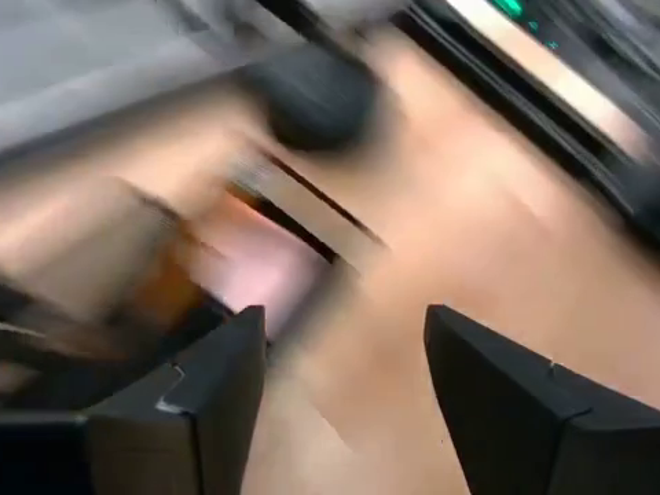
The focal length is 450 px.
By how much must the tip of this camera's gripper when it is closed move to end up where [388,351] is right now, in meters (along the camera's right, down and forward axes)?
(0.034, 0.052, 0.201)

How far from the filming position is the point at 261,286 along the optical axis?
0.29 meters

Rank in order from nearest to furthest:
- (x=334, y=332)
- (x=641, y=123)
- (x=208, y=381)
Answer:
(x=208, y=381), (x=334, y=332), (x=641, y=123)

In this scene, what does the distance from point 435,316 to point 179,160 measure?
0.942 ft

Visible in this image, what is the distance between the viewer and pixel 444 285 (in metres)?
0.35

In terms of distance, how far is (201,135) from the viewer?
355mm

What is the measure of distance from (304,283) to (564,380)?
0.23 m

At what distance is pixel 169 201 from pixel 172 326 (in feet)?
0.34

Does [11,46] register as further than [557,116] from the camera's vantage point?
No

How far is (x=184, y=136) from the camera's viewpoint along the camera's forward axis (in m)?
0.35

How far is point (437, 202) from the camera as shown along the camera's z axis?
399 mm

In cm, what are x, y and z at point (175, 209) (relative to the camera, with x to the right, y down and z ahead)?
(-11.0, -2.7, 31.3)

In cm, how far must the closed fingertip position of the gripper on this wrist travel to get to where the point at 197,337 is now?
17.2

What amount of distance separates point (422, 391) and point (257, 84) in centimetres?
28.8

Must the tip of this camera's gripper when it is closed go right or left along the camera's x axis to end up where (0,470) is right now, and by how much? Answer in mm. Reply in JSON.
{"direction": "left", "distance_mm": 31}

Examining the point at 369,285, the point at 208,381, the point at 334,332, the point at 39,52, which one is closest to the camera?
the point at 208,381

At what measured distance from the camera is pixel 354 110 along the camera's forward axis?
1.279ft

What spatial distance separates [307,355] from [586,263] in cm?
28.5

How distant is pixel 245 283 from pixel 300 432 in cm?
9.7

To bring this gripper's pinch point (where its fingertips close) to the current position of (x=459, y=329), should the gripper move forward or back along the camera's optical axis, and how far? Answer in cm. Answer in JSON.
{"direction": "back", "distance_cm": 2.0}

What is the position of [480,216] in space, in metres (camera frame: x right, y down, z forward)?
(0.135, -0.028, 0.407)

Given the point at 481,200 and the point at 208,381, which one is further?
the point at 481,200

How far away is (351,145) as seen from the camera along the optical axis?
1.274 ft

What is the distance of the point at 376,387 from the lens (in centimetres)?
29.5

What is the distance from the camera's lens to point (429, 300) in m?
0.34

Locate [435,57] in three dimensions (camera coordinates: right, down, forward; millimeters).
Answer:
(120, -219, 516)
